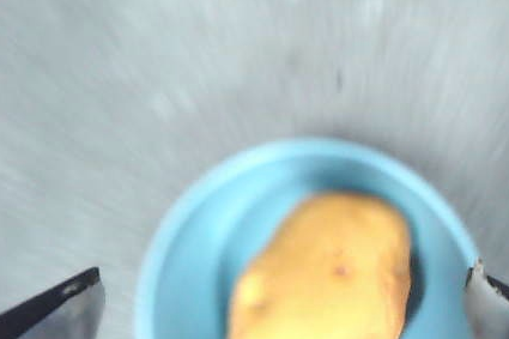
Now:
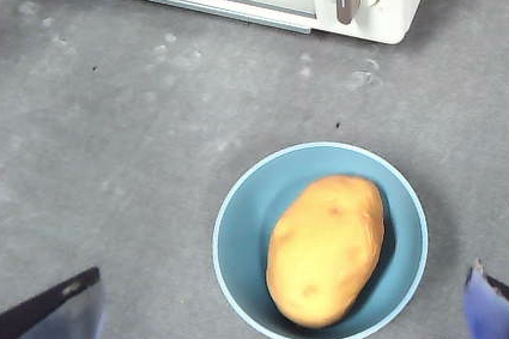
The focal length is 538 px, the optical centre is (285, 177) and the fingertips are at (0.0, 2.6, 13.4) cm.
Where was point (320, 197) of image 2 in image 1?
[318, 242]
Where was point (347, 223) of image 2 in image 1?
[360, 294]
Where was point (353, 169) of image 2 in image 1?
[368, 182]
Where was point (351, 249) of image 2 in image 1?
[364, 338]
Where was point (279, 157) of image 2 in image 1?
[254, 165]
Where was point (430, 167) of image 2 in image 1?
[479, 162]
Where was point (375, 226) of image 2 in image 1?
[400, 291]
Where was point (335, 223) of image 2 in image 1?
[341, 294]
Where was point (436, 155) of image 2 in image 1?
[488, 141]
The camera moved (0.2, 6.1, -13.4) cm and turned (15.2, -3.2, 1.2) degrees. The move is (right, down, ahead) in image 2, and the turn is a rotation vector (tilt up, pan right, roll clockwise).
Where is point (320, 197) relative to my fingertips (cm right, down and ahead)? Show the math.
Same point in image 1: (318, 242)
Lens distortion: small
Without the rotation = (318, 242) rotated by (-15.2, 3.2, -1.2) degrees = (355, 395)
Parallax in y = 395 - 197 = 198 px
Pixels from centre = 395 - 177 = 218 px
Depth = (focal length * move down - pixels from centre * move ahead) / parallax = (538 * 6.1 - 218 * (-13.4)) / 198 = (3281.8 - (-2921.2)) / 198 = 6203 / 198 = 31.3 cm
Right of the camera = (x - centre x) * depth / focal length = (320 - 285) * 31.3 / 538 = 2.0 cm
Down from the camera = (y - centre y) * depth / focal length = (197 - 177) * 31.3 / 538 = 1.2 cm
Offset = (right, down, depth) - fingertips = (2.0, 1.2, 31.3) - (0.0, 2.6, 13.4) = (2.0, -1.4, 17.9) cm
Between the fingers? no
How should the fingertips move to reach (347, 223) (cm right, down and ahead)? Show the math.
Same point in image 1: (360, 294)
Lens distortion: small
Without the rotation = (360, 294) rotated by (-15.2, 3.2, -1.2) degrees = (405, 457)
Parallax in y = 457 - 223 = 234 px
Pixels from centre = 457 - 177 = 280 px
Depth = (focal length * move down - pixels from centre * move ahead) / parallax = (538 * 6.1 - 280 * (-13.4)) / 234 = (3281.8 - (-3752)) / 234 = 7033.8 / 234 = 30.1 cm
Right of the camera = (x - centre x) * depth / focal length = (347 - 285) * 30.1 / 538 = 3.5 cm
Down from the camera = (y - centre y) * depth / focal length = (223 - 177) * 30.1 / 538 = 2.6 cm
Offset = (right, down, depth) - fingertips = (3.5, 2.6, 30.1) - (0.0, 2.6, 13.4) = (3.5, 0.0, 16.7) cm
Between the fingers? no
